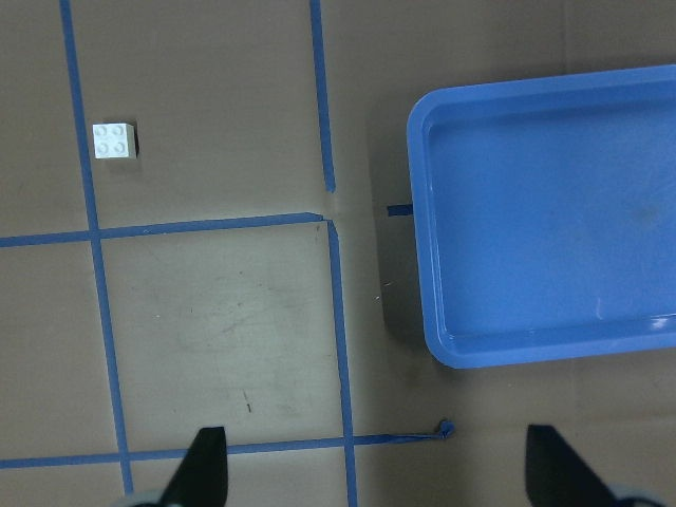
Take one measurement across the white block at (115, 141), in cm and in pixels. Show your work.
Physical span: about 3.4 cm
Edge pixels: (115, 123), (115, 158)
Apparent span = 158 - 123 = 35 px
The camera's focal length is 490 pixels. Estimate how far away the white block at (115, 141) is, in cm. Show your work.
Depth = focal length * physical span / apparent span = 490 * 3.4 / 35 = 47.6 cm
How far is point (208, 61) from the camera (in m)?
0.483
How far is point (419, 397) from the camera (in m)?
0.520
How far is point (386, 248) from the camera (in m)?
0.502
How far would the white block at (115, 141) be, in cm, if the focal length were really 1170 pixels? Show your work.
Depth = focal length * physical span / apparent span = 1170 * 3.4 / 35 = 113.7 cm
